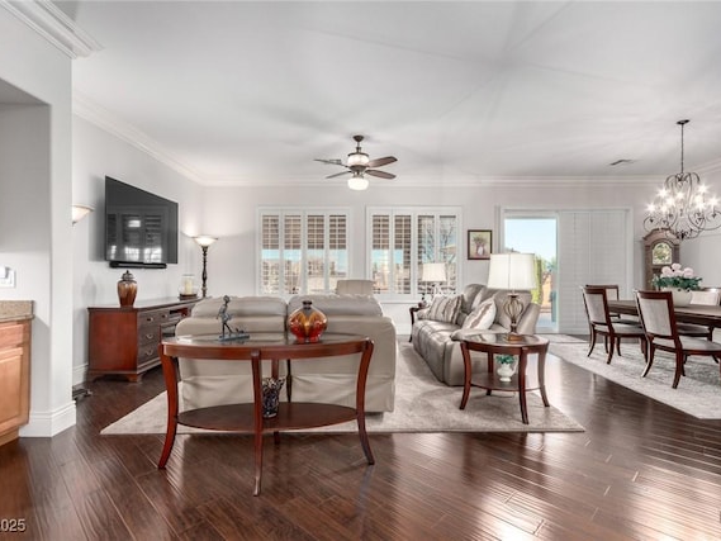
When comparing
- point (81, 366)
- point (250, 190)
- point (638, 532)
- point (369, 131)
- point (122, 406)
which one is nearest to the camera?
point (638, 532)

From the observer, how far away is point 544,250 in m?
7.59

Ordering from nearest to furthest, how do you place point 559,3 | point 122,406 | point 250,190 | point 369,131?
point 559,3, point 122,406, point 369,131, point 250,190

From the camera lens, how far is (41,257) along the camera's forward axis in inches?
110

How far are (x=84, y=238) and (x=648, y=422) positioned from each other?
5430 mm

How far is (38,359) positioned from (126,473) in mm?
1175

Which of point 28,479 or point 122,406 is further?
point 122,406

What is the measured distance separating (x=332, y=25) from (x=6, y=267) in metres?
2.81

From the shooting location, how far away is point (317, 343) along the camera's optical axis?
232 cm

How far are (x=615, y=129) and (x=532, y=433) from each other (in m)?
3.99

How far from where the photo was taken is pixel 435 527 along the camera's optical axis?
1793mm

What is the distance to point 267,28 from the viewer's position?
114 inches

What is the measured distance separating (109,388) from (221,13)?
3477 mm

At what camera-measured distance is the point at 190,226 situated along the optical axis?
6.92 meters

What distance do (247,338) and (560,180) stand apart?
6840 mm

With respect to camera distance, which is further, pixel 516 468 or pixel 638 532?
pixel 516 468

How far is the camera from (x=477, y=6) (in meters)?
2.62

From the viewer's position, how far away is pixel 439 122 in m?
4.70

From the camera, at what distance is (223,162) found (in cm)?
652

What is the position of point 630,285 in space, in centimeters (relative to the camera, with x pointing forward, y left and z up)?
(734, -488, -28)

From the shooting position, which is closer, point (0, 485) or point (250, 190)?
point (0, 485)

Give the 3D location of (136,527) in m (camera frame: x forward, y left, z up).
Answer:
(1.78, 0.99, -1.13)

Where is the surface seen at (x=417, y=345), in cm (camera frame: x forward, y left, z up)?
(538, -76, -99)
